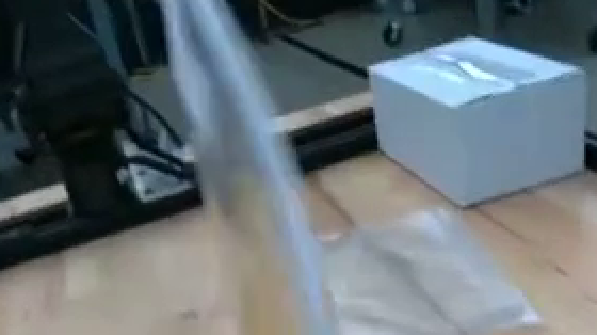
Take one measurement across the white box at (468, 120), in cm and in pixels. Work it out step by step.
Actual span ≈ 17.9 cm
Endpoints: (380, 147), (584, 86)
Apparent span = √((584 − 380)² + (147 − 86)²) = 213 px
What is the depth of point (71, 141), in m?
0.59
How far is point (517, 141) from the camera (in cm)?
49.8
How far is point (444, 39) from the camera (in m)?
3.11
